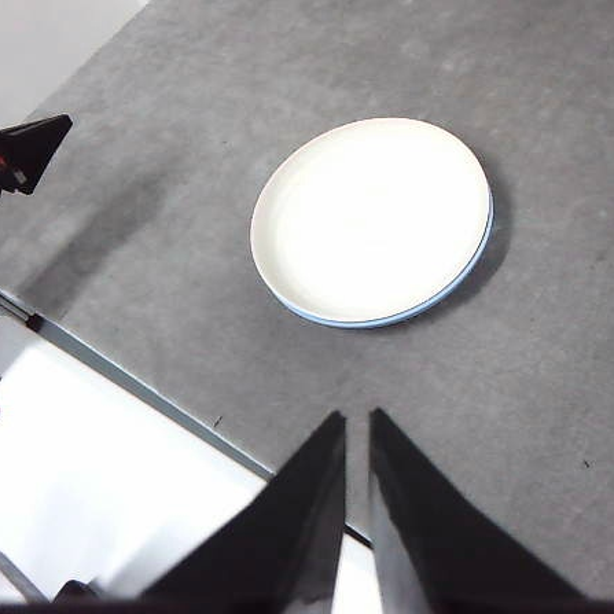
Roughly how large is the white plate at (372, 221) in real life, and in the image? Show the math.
Real size ~ 19.9 cm
Edges: (263, 276), (482, 167)
Size in the image = sqrt((482 - 263)**2 + (276 - 167)**2) = 245 px
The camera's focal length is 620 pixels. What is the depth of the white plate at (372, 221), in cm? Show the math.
Depth = focal length * real size / size in the image = 620 * 19.9 / 245 = 50.4 cm
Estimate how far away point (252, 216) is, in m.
0.550
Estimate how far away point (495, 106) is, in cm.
57.8
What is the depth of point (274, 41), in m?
0.744
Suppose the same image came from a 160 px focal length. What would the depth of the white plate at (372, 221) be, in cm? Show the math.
Depth = focal length * real size / size in the image = 160 * 19.9 / 245 = 13.0 cm
